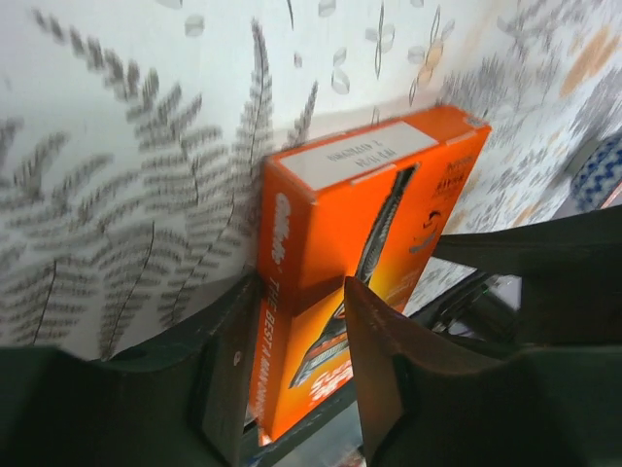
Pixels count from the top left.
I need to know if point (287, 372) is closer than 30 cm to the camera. Yes.
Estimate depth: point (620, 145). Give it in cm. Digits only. 39.7
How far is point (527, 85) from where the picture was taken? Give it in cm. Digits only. 21.7
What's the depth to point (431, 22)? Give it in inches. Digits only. 5.1
